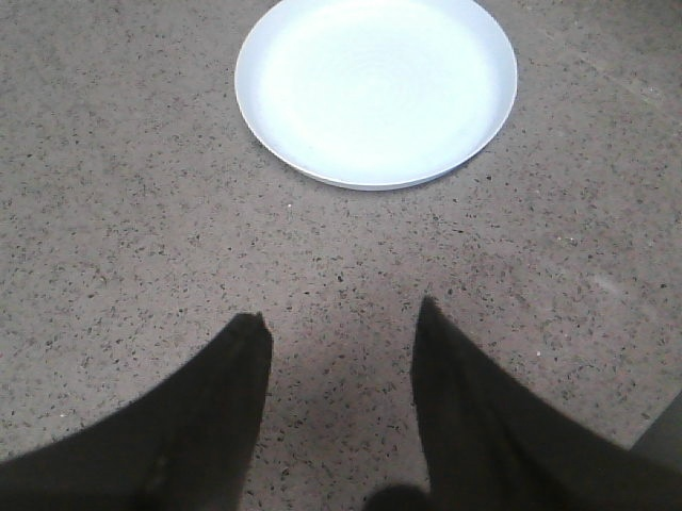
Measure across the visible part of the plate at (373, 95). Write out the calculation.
Actual size ≈ 17.8 cm
Opposite edges: (237, 94), (515, 94)
Size in pixels = 515 - 237 = 278 px
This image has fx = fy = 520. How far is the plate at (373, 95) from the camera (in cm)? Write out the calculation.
Depth = focal length · actual size / size in pixels = 520 · 17.8 / 278 = 33.3 cm
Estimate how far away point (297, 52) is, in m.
0.373
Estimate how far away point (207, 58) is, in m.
0.384
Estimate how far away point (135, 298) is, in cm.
29.7
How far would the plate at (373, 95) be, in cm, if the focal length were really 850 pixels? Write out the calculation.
Depth = focal length · actual size / size in pixels = 850 · 17.8 / 278 = 54.4 cm
